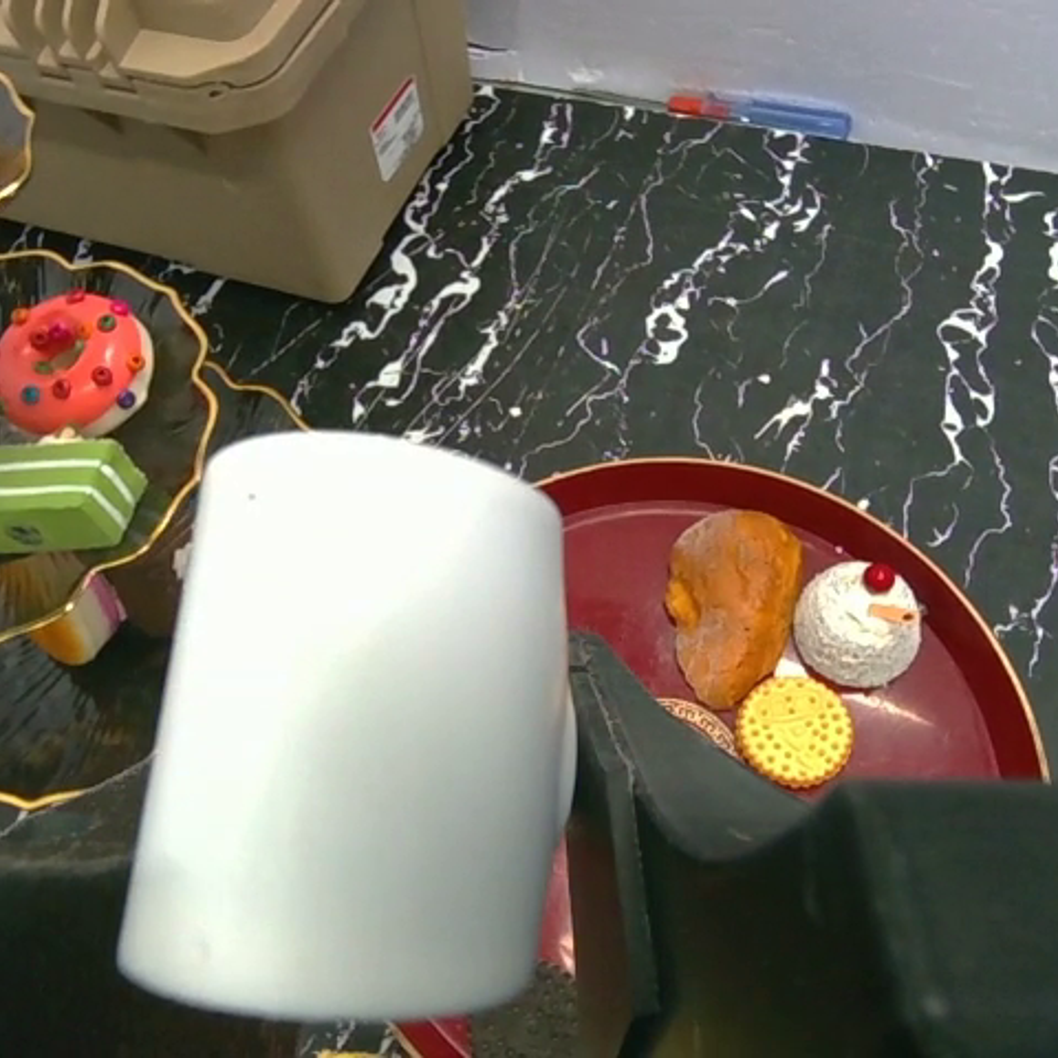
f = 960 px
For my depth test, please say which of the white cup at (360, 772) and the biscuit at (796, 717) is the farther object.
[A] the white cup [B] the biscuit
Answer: [B]
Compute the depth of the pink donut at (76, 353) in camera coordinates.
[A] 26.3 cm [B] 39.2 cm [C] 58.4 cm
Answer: [B]
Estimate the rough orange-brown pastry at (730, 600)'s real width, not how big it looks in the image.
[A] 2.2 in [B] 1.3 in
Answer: [A]
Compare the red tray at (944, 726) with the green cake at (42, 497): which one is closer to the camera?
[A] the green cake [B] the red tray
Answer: [A]
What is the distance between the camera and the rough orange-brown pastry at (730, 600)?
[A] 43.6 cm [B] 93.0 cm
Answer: [A]
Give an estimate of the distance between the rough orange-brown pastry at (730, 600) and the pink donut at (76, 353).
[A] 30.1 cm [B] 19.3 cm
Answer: [A]
